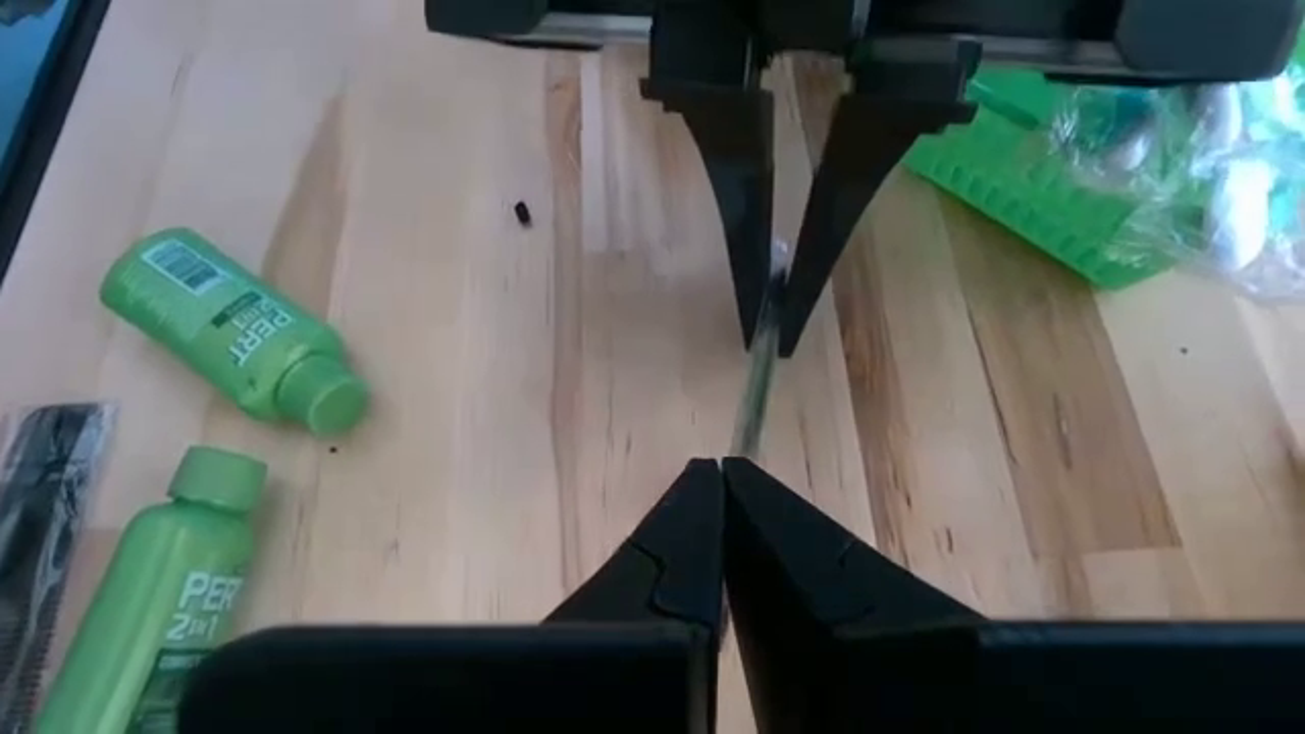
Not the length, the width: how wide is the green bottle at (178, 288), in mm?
Maybe 34 mm.
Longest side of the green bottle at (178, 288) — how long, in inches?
I'd guess 3.9 in.
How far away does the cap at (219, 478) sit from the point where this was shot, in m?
The camera is 0.191 m from the cap at (219, 478).
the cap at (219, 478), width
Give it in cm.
About 1.6 cm.
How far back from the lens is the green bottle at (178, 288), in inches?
Roughly 8.5 in.
